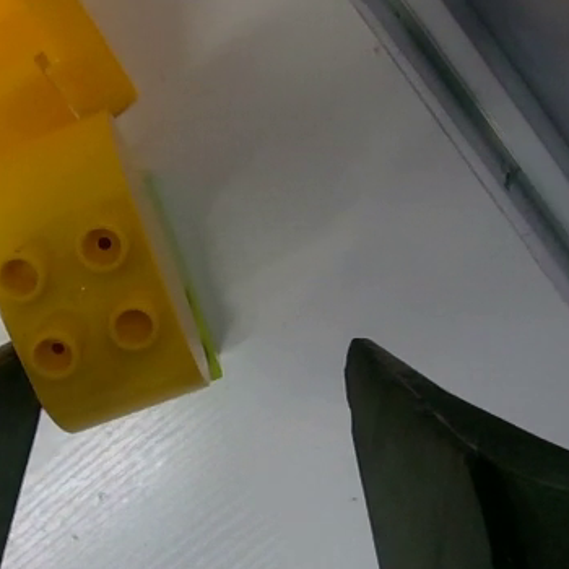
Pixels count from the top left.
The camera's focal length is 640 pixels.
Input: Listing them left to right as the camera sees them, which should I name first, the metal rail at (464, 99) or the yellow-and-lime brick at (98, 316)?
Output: The yellow-and-lime brick
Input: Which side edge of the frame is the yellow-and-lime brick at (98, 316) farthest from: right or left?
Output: Right
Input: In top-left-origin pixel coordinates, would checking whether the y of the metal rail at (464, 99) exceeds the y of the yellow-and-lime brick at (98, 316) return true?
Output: No
